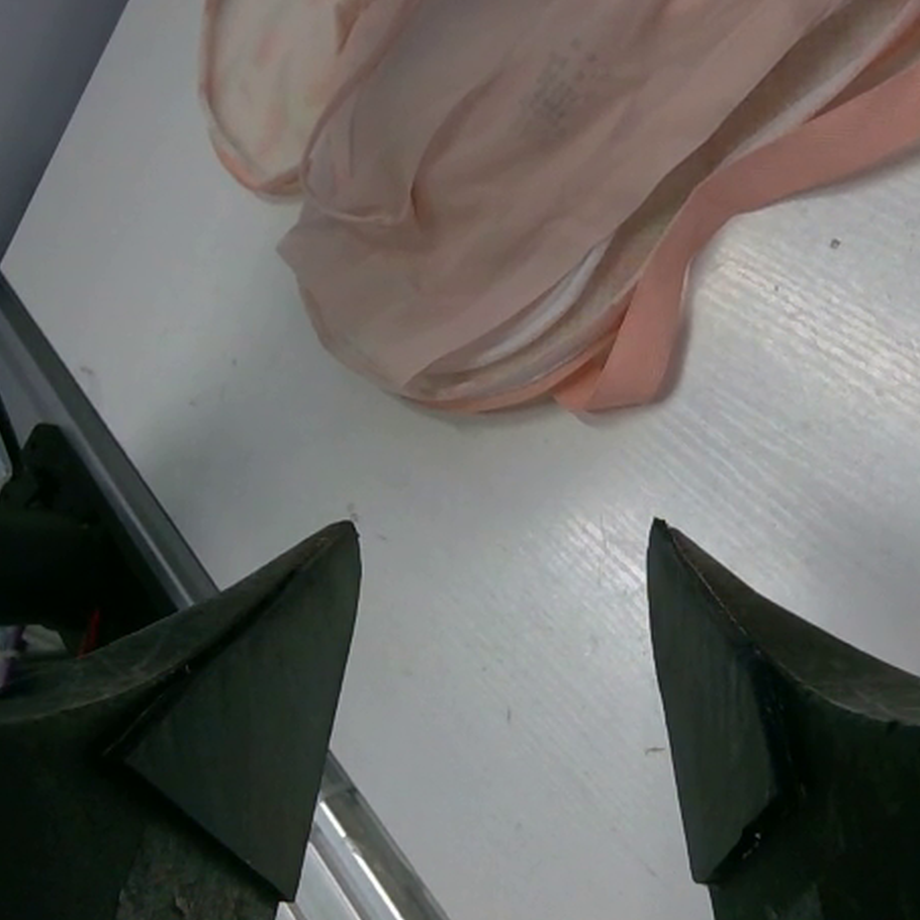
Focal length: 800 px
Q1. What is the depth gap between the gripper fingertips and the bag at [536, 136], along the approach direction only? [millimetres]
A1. ~188 mm

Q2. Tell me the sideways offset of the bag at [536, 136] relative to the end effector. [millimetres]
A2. 7 mm right

